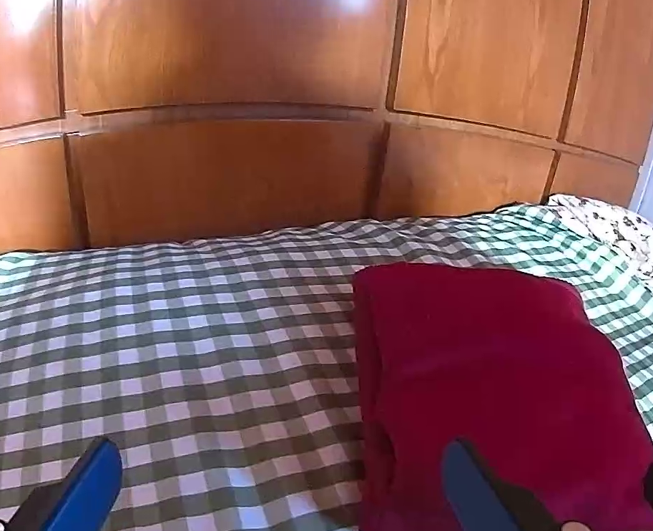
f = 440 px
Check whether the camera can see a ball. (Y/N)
N.
